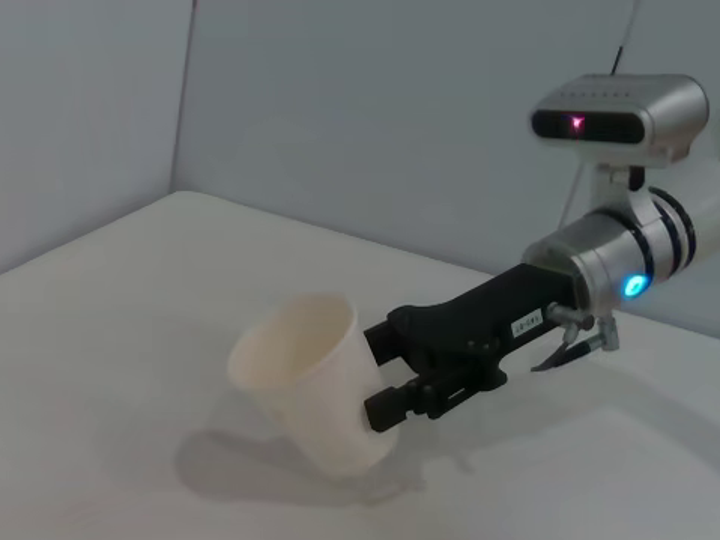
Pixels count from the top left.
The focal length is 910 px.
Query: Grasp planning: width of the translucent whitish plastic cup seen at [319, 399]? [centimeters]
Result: 6.3 cm.
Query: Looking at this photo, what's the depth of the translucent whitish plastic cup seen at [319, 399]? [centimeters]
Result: 46.2 cm.
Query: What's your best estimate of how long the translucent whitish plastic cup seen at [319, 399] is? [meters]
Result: 0.098 m.
